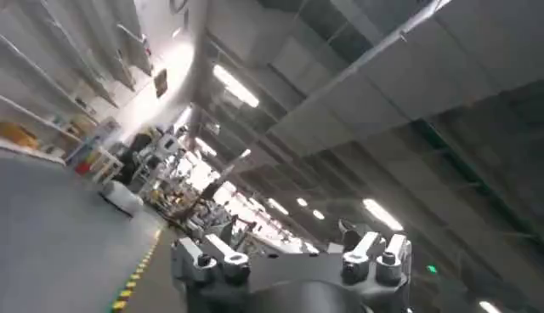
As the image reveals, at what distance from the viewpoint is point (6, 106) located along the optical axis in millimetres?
2426

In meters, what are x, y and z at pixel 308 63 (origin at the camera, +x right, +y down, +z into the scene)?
(0.589, -1.722, 4.919)

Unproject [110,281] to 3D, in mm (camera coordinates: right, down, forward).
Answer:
(-1104, 794, 1862)

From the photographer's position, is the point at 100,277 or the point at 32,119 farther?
the point at 32,119

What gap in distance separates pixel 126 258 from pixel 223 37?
192.66 inches

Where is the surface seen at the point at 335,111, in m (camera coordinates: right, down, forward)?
(0.972, -0.809, 4.558)

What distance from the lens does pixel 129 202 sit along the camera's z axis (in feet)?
15.45

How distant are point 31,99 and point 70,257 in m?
1.87

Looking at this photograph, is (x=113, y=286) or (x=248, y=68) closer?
(x=113, y=286)

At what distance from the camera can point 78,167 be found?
4.88m

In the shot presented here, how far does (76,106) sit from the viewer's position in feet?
11.12

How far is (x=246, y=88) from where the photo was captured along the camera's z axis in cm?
695.0

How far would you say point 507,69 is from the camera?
238.3 cm

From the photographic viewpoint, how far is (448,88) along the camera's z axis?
2868 mm

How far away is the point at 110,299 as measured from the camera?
1.64m

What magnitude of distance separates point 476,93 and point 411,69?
65.3 centimetres

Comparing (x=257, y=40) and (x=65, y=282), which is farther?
(x=257, y=40)

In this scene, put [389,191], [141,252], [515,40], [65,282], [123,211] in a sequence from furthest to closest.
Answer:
[389,191] > [123,211] > [141,252] > [515,40] > [65,282]

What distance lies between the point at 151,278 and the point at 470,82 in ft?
11.55

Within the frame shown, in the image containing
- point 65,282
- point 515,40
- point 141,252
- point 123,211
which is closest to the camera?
point 65,282

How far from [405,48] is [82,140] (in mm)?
4333

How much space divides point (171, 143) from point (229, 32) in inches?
101.54

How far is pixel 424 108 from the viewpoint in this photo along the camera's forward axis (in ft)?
10.79
